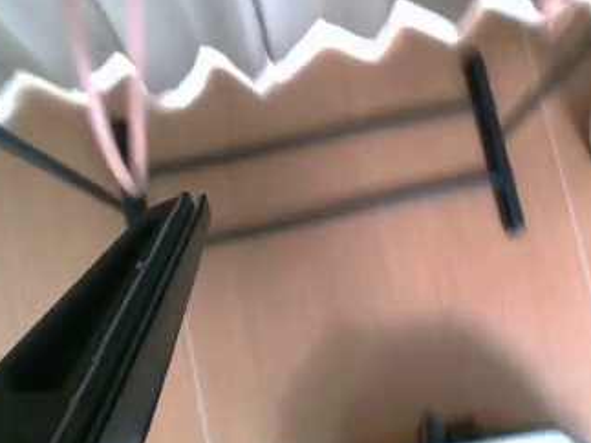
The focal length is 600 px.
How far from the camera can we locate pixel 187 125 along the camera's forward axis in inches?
50.52

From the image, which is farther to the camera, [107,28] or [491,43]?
[491,43]

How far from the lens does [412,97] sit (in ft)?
4.175

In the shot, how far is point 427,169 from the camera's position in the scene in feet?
4.077

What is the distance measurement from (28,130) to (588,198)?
1.175m

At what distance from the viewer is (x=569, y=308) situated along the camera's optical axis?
3.854 feet

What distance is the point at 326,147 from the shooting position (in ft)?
4.146

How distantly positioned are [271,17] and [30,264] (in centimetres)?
67.3

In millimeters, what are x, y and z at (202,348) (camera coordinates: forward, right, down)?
(1202, -178, 250)

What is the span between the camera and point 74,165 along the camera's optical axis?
1.280 m

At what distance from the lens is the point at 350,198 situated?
1239 mm

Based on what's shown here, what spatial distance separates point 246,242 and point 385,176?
0.317 m

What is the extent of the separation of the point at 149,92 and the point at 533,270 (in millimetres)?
877

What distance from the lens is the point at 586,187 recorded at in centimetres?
121.9

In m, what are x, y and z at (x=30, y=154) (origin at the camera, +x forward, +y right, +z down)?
(0.801, -0.328, -0.083)

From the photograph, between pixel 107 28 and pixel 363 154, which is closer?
pixel 107 28

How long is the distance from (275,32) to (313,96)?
18.7cm

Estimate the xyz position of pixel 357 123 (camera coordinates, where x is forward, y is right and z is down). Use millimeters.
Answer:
(1260, 134, -207)

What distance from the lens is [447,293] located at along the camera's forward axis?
1194 millimetres

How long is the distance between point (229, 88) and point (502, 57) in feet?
1.960
